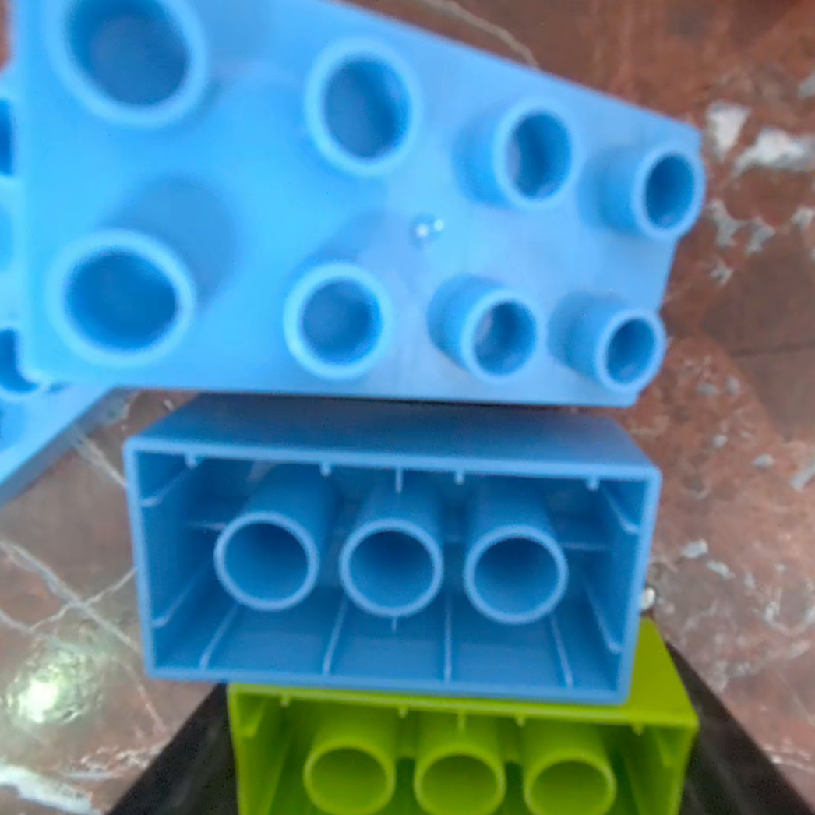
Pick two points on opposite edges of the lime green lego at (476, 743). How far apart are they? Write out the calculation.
Real size ≈ 5.9 cm
Endpoints: (237, 767), (697, 722)
Apparent size = sqrt((697 - 237)^2 + (767 - 722)^2) = 462 px
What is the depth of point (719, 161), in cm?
7.8
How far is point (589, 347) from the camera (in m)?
0.06
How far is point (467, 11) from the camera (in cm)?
7.3
